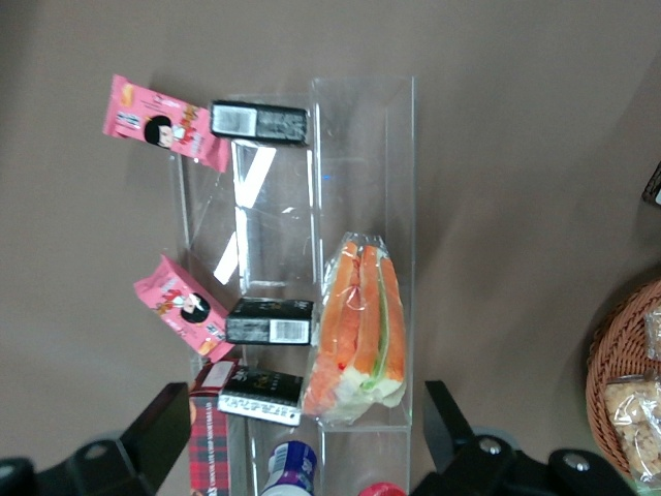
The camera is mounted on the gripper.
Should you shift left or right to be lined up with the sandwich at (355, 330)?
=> right
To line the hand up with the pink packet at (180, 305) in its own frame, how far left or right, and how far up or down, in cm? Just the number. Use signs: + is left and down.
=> +15.4, +3.9
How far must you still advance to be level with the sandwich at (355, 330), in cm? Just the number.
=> 8.1
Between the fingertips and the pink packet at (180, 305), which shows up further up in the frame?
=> the pink packet at (180, 305)
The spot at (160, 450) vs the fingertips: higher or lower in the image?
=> lower
